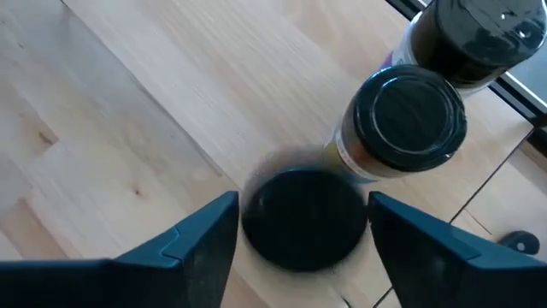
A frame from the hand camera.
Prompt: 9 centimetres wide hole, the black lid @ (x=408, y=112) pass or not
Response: Yes

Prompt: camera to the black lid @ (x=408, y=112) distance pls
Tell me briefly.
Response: Along the camera's viewing axis, the black lid @ (x=408, y=112) is 10.6 centimetres out.

